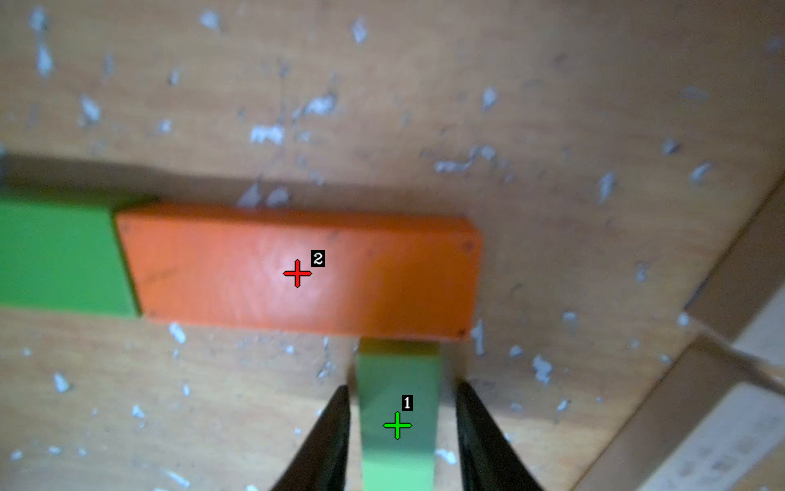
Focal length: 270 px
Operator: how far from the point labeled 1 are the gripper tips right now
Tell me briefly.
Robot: About 0.009 m.
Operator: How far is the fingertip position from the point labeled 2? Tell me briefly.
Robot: Estimated at 0.057 m.
